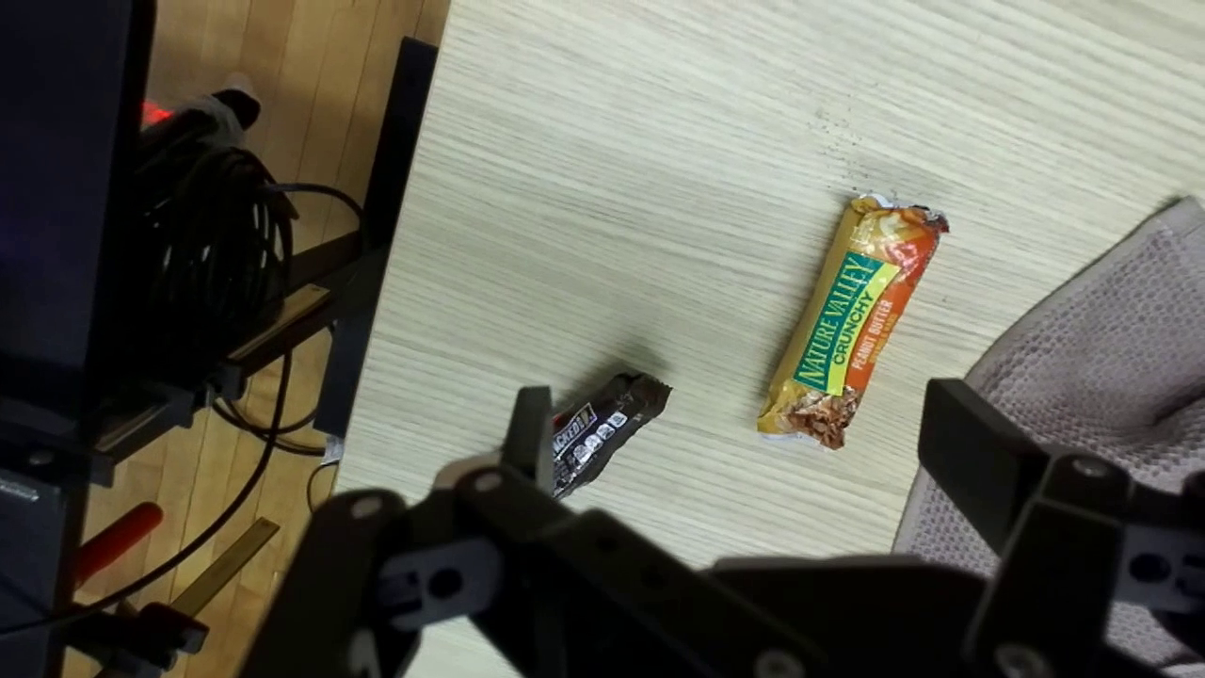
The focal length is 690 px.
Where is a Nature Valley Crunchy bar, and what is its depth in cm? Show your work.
Position in the image: (885, 243)
Opposite edges: (791, 436), (902, 207)
Apparent size = √((902 - 791)² + (436 - 207)²) = 254 px
Physical size ≈ 12.0 cm
Distance from the camera = focal length × physical size / apparent size = 690 × 12.0 / 254 = 32.6 cm
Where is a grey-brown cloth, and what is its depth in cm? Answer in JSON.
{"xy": [1089, 373], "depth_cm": 34.3}
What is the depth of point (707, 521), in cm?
38.1
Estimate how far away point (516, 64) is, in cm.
31.5
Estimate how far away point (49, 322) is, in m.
0.30
